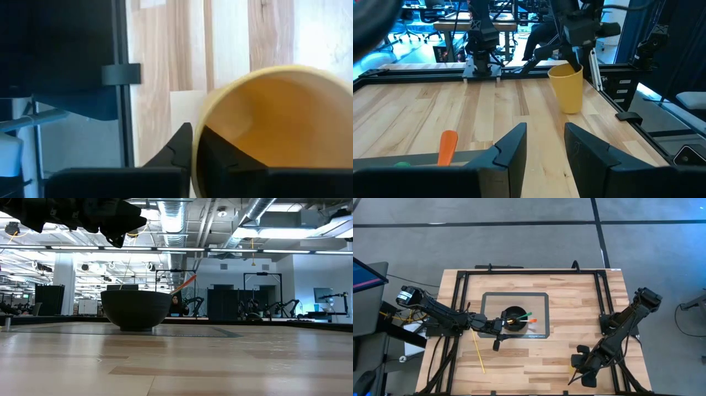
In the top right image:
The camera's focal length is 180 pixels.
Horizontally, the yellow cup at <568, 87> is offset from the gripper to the right.
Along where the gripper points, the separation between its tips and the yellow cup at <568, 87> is 293 mm.
